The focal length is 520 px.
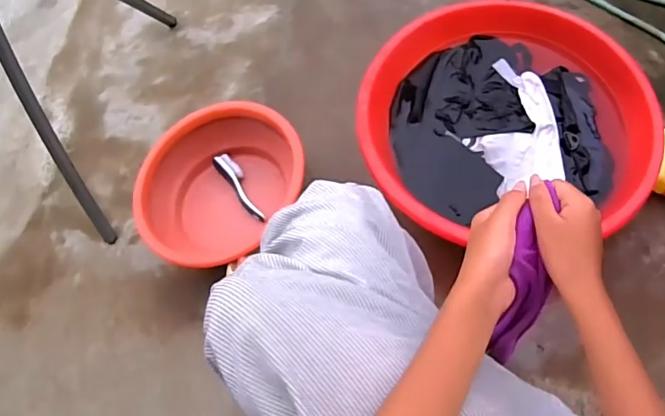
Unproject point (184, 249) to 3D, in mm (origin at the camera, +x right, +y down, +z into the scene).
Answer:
(-296, 77, 1013)

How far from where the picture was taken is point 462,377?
37.2 cm

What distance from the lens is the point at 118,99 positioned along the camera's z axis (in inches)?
54.49

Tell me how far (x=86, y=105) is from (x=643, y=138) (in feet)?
4.673

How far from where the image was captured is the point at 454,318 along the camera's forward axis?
387 mm

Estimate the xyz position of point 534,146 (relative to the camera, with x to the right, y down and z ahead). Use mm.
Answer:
(386, -126, 952)

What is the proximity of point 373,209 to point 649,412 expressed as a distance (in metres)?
0.354

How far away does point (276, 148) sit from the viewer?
1129 millimetres

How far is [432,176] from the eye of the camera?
99.1 cm

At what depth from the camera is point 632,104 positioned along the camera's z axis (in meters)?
0.880

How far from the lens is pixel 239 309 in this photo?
16.09 inches

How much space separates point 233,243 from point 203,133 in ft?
0.856

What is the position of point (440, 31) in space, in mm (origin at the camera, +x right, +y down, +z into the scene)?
(219, -380, 1050)

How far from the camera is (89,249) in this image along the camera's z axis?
46.48 inches

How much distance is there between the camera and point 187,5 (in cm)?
152.8
